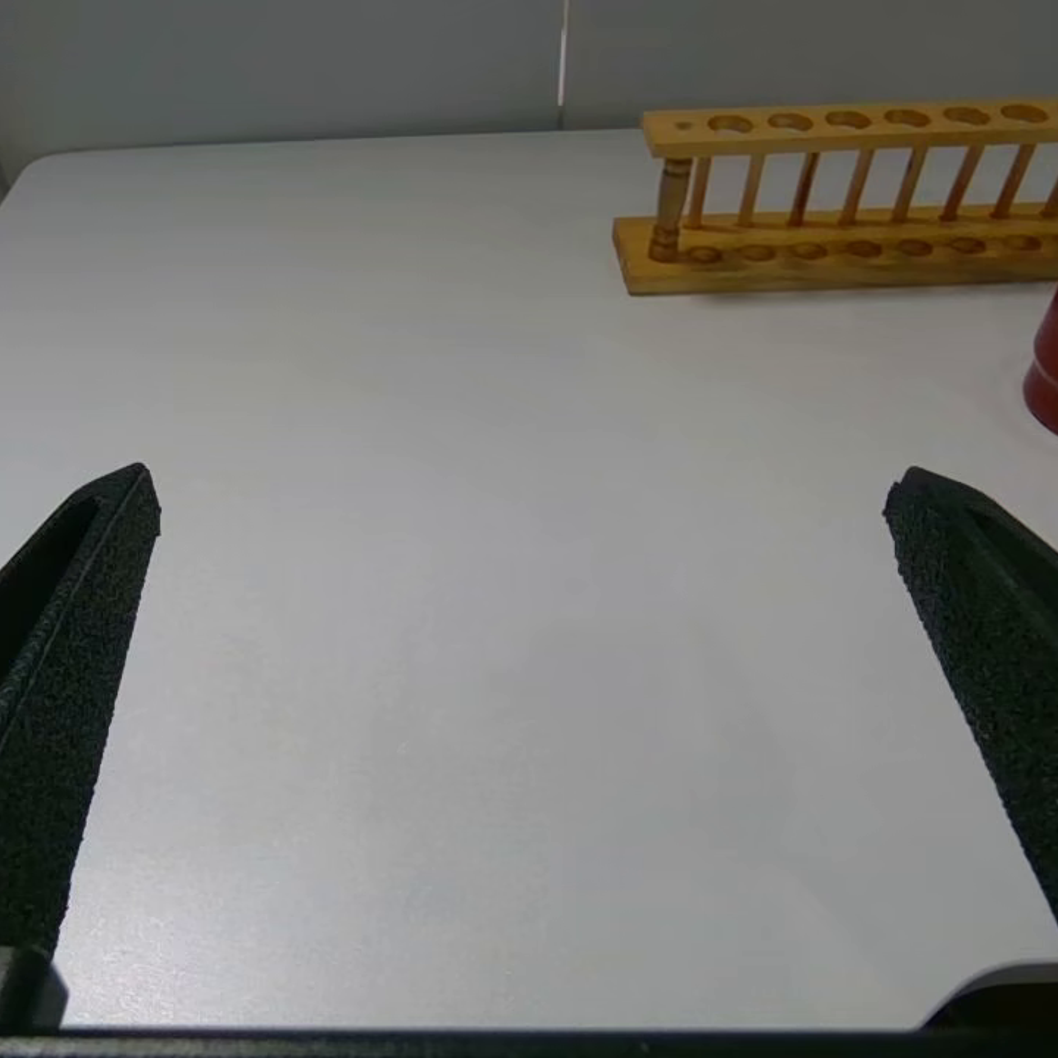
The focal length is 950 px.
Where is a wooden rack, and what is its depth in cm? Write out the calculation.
Position in the image: (902, 244)
Endpoints: (855, 106), (861, 285)
Span in pixels = √((861 − 855)² + (285 − 106)²) = 179 px
Real span ≈ 8.1 cm
Distance from the camera = focal length × real span / span in pixels = 950 × 8.1 / 179 = 43.0 cm
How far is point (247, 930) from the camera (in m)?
0.240
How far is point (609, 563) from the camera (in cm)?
32.6
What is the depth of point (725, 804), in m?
0.263
